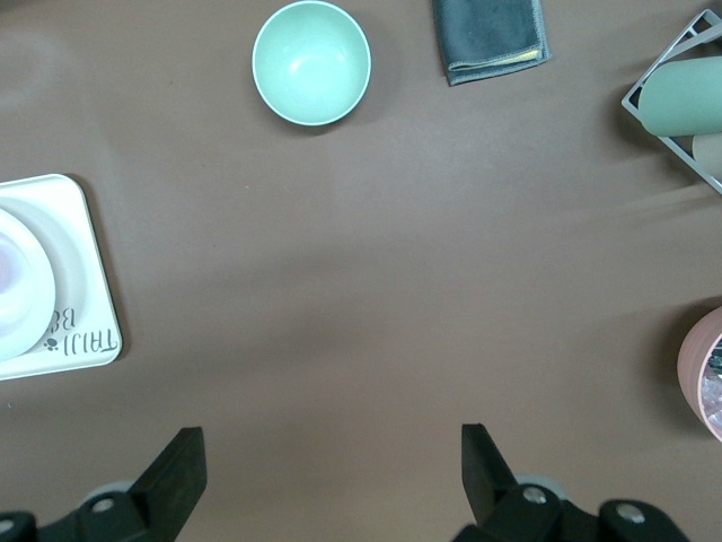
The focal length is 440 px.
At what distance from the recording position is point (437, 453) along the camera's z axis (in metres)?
0.621

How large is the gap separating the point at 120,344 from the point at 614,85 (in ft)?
2.395

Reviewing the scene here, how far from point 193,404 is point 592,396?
1.842 feet

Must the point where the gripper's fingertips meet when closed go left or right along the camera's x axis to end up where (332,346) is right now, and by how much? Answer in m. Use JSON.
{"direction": "left", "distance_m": 0.032}

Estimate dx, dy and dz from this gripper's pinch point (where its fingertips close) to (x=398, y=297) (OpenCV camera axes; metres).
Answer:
(0.058, -0.027, 0.422)

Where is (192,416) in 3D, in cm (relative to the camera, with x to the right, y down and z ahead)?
(-24.7, 20.7, 62.7)

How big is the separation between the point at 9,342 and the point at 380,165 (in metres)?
0.579

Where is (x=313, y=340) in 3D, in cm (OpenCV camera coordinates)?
(-6.9, 9.3, 60.1)

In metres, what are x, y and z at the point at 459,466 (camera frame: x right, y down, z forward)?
(0.138, 0.278, 0.622)

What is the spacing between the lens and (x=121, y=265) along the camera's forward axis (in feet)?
1.950

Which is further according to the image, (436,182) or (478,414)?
(478,414)

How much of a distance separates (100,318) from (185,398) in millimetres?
161

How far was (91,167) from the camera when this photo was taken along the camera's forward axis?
0.574 meters

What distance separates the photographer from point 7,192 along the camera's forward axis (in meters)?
0.579

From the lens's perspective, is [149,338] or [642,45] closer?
[642,45]

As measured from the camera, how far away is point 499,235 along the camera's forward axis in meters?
0.566

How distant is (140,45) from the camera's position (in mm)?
546

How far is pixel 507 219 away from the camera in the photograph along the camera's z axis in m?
0.562

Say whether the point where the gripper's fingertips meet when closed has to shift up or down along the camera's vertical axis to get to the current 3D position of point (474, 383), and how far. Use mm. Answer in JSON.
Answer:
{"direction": "down", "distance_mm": 93}

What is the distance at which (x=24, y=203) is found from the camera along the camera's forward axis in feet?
1.906

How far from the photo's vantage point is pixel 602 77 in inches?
20.83

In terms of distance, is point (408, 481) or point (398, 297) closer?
point (398, 297)

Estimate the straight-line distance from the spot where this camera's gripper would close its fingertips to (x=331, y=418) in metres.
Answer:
0.479

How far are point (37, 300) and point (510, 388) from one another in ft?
2.192

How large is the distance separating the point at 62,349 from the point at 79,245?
15.4cm
